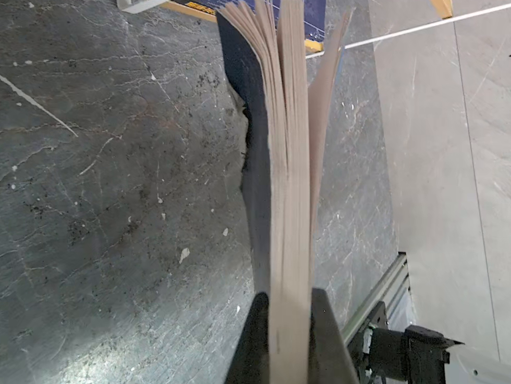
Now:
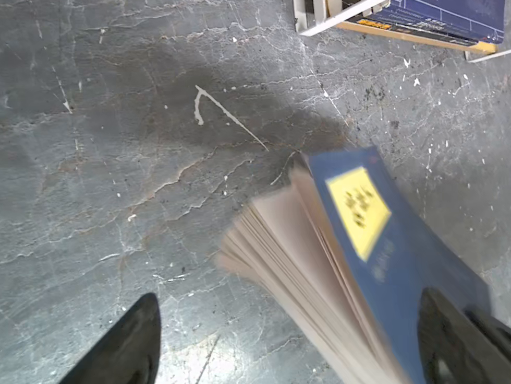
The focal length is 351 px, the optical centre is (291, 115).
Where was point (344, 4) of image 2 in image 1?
out of view
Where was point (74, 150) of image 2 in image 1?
out of view
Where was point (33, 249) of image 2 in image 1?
out of view
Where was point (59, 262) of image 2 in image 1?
out of view
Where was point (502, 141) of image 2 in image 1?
[327, 129]
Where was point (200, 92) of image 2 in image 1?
out of view
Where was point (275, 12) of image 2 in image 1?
out of view
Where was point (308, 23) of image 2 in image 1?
out of view
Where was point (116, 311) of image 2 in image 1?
out of view
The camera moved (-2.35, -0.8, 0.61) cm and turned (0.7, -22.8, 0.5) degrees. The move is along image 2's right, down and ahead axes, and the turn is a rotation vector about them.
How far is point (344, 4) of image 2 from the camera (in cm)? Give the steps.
Same point in image 1: out of view, so can't triangulate
Estimated depth ≈ 26.4 cm
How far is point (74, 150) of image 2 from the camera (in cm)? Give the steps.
Same point in image 1: out of view, so can't triangulate
Estimated depth ≈ 19.1 cm
